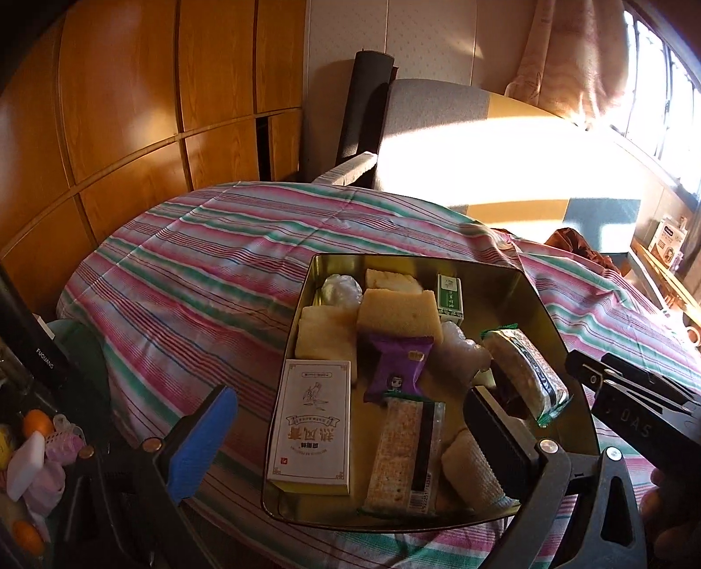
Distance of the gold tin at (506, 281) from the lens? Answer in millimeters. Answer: Approximately 323 millimeters
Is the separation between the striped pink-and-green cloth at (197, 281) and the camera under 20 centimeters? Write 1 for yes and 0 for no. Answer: 0
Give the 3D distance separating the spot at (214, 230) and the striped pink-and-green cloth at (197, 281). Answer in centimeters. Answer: Approximately 15.5 centimeters
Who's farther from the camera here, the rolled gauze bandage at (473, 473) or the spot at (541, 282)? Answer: The spot at (541, 282)
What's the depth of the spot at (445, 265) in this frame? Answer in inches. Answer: Approximately 12.7 inches
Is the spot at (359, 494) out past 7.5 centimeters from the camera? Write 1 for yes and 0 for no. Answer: 1
